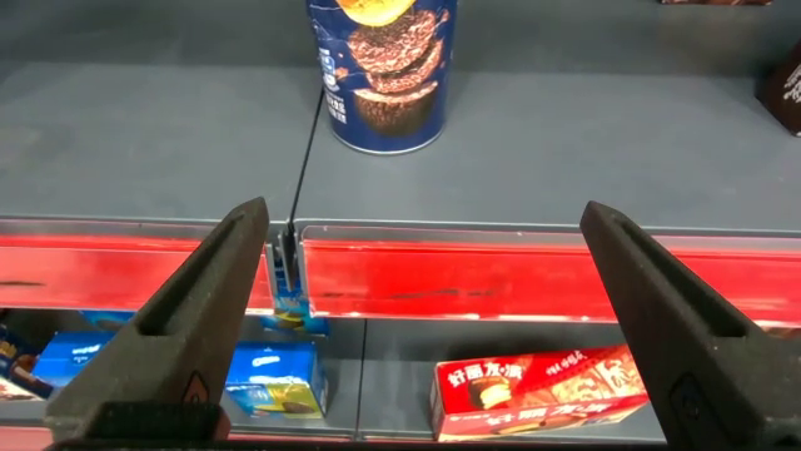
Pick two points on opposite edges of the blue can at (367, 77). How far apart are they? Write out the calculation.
Actual span ≈ 6.2 cm
Opposite edges: (322, 77), (446, 77)
Span in pixels = 446 − 322 = 124 px
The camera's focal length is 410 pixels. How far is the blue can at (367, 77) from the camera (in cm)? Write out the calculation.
Distance = focal length × actual span / span in pixels = 410 × 6.2 / 124 = 20.5 cm
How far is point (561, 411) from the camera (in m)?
0.457
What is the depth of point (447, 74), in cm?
20.7
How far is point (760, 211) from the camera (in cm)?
19.5
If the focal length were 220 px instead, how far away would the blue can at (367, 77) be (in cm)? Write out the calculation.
Distance = focal length × actual span / span in pixels = 220 × 6.2 / 124 = 11.0 cm
